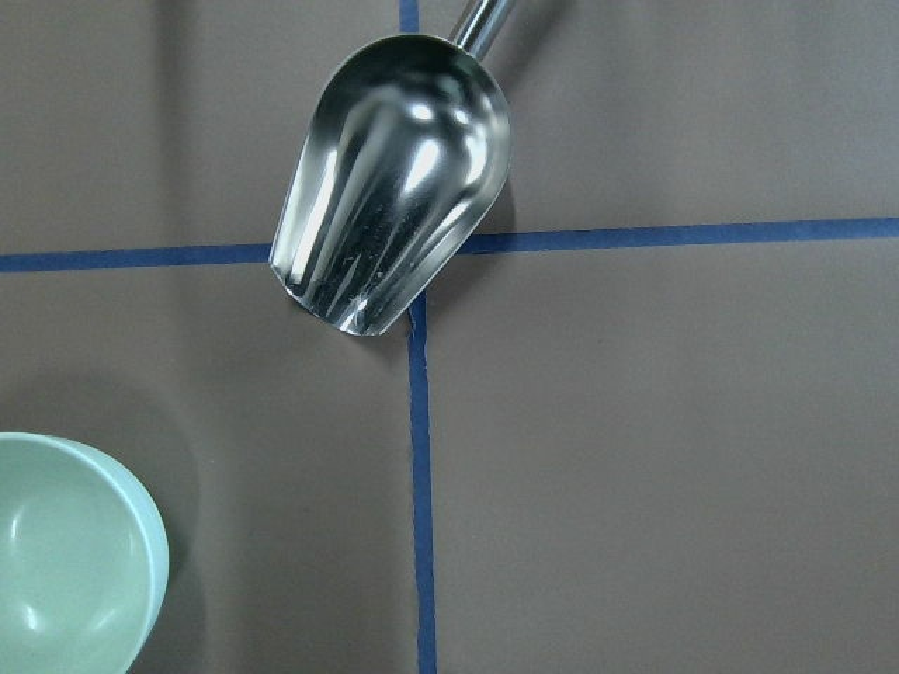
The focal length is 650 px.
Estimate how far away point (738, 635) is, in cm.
33.6
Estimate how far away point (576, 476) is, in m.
0.341
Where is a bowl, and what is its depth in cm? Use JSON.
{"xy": [82, 532], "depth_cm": 35.0}
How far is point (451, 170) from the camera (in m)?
0.318
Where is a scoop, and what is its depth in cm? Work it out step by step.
Position in the image: (408, 150)
Endpoints: (347, 332), (445, 39)
Apparent size = √((445 − 347)² + (332 − 39)²) = 309 px
Actual size ≈ 14.9 cm
Distance from the camera = focal length × actual size / apparent size = 650 × 14.9 / 309 = 31.3 cm
